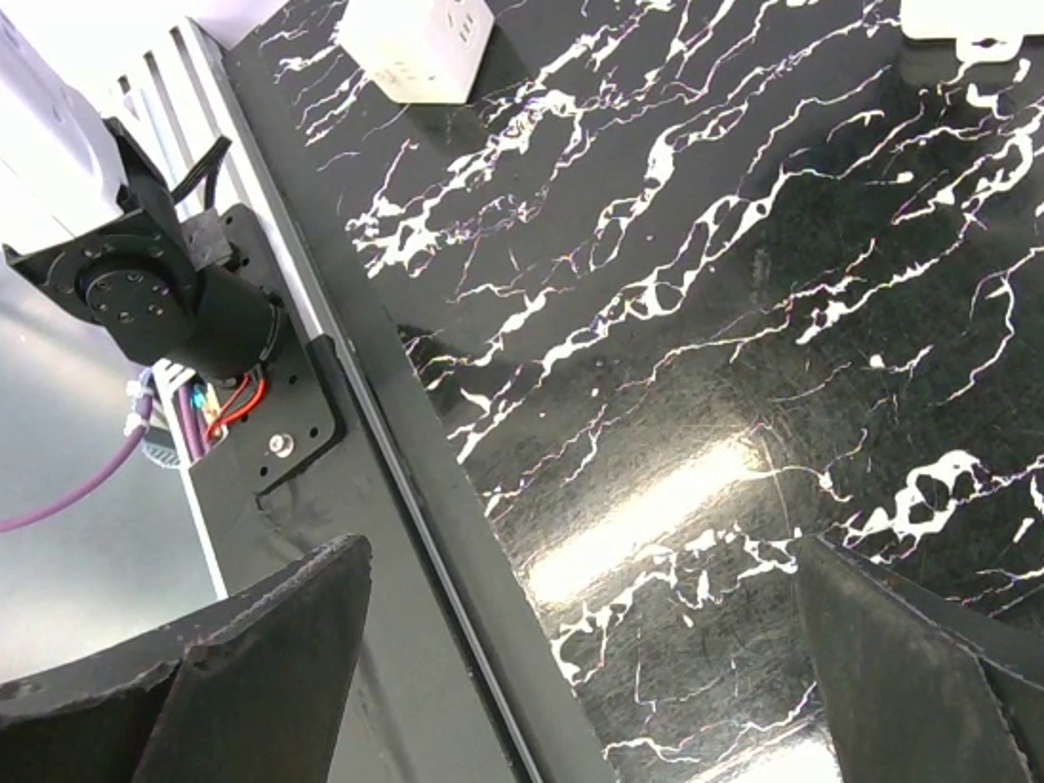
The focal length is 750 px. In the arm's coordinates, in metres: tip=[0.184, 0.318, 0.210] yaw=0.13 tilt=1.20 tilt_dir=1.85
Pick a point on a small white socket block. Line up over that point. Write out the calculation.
Small white socket block: pixel (418, 40)
Going straight down, the gripper lands at: (750, 626)
Gap right in the picture ≈ -0.145 m
Gap up in the picture ≈ 0.315 m
Picture right, in the arm's axes = (cos(yaw), sin(yaw)) = (cos(0.13), sin(0.13)) = (0.992, 0.130)
Picture up, in the arm's axes = (-sin(yaw), cos(yaw)) = (-0.130, 0.992)
Move = gap right * picture right + gap up * picture up = -0.145 * (0.992, 0.130) + 0.315 * (-0.130, 0.992) = (-0.185, 0.294) m
Goal = tip + move = (0.184, 0.318) + (-0.185, 0.294) = (-0.001, 0.612) m
Distance to move = sqrt((-0.185)^2 + 0.294^2) = 0.347 m
Lined up before the move (within 0.02 m)? 0.347 >= 0.02, so no
